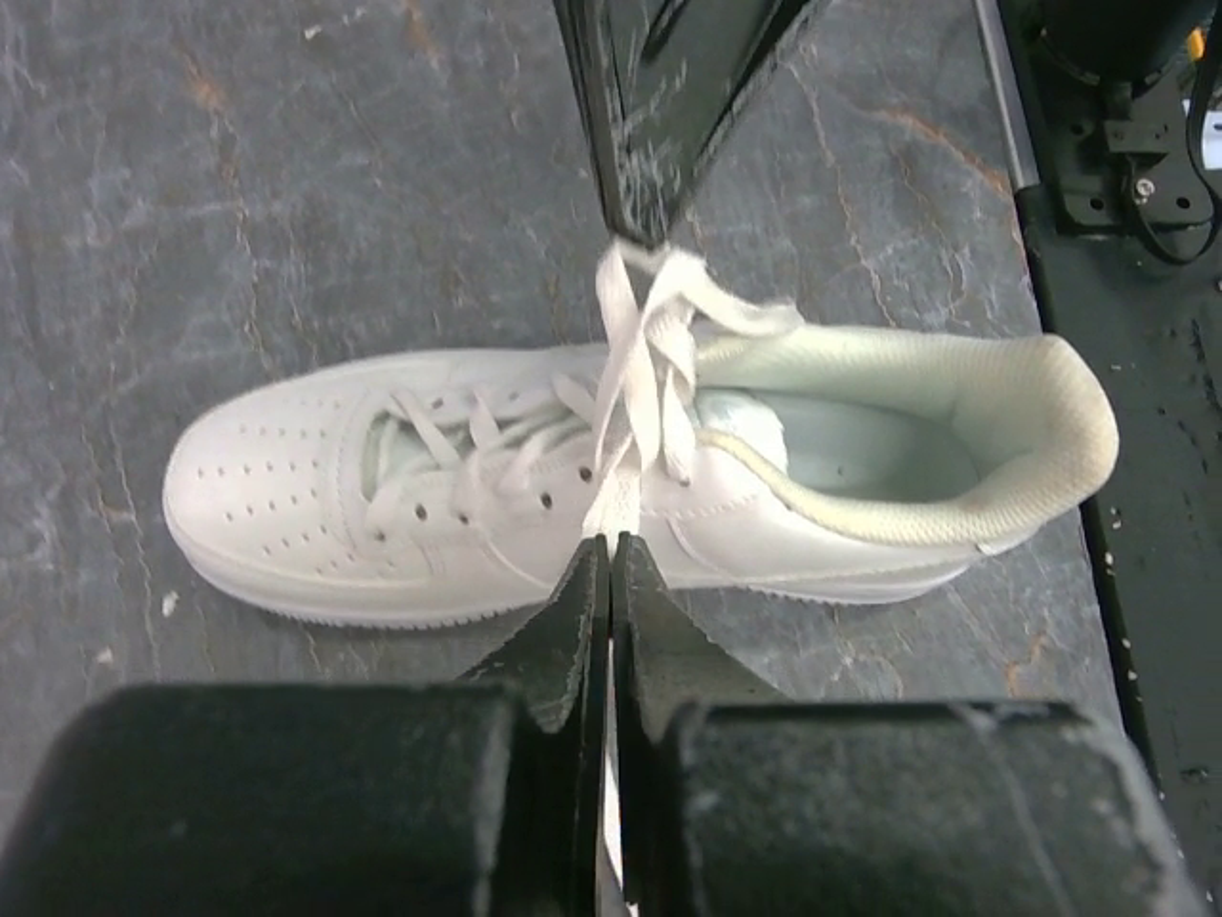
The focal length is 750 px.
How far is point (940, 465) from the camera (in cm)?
24.9
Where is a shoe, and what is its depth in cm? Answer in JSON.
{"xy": [753, 396], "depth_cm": 23.6}
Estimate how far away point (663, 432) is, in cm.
17.0
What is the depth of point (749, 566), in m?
0.20
